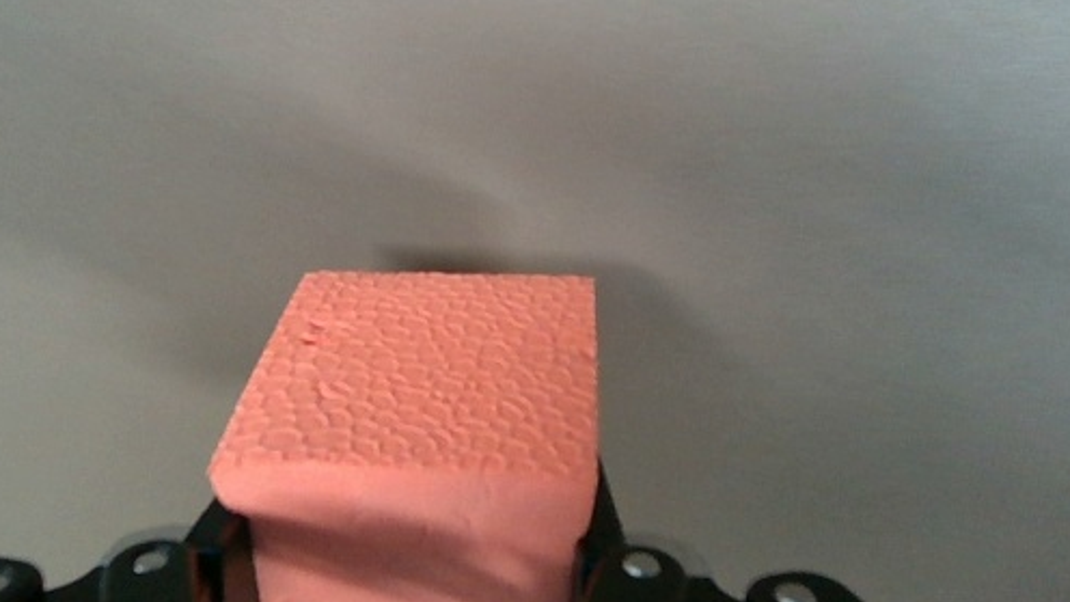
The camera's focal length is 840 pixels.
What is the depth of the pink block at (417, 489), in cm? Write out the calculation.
True size ≈ 5.7 cm
Edges: (214, 489), (594, 489)
Size in the image = 594 - 214 = 380 px
Distance = focal length * true size / size in the image = 840 * 5.7 / 380 = 12.6 cm
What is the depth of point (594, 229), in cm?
20.5
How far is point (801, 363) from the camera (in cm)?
21.1
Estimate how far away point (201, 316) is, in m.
0.227
